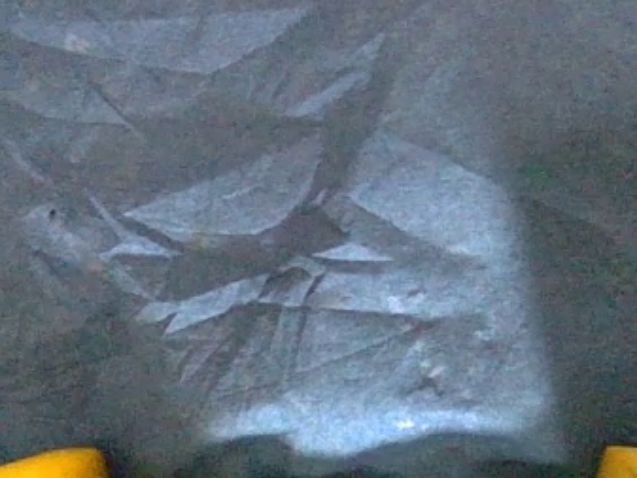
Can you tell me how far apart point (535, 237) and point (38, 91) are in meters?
0.062

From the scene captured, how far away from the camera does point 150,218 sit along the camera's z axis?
0.087 metres

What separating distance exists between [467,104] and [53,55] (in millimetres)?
50

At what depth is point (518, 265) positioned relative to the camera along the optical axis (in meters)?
0.085

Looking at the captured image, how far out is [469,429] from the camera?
0.285ft

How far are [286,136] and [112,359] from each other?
1.33 inches

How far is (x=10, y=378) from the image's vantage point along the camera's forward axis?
3.64 inches

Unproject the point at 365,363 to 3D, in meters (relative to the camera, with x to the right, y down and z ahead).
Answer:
(0.006, 0.014, 0.086)

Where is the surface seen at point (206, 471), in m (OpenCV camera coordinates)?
(-0.013, 0.027, 0.089)

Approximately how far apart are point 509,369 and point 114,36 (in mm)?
61

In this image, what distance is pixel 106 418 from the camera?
91mm

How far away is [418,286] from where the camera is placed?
8.6cm

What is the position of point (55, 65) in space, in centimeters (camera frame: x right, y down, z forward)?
(-3.1, -2.1, 8.9)

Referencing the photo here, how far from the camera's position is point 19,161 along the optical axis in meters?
0.089

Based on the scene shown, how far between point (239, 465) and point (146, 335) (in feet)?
0.062

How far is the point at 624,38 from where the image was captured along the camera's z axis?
0.085m

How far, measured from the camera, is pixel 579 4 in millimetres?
85

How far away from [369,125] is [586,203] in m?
0.027
